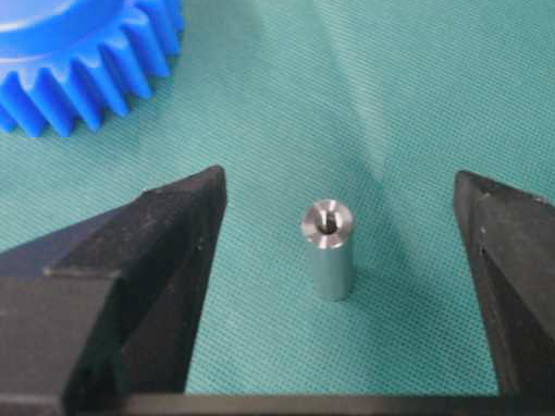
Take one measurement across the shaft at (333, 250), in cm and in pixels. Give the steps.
True size ≈ 1.1 cm
Edges: (310, 250), (353, 250)
Size in the image = 353 − 310 = 43 px
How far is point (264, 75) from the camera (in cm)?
23.3
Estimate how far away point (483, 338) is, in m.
0.20
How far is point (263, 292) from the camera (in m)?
0.20
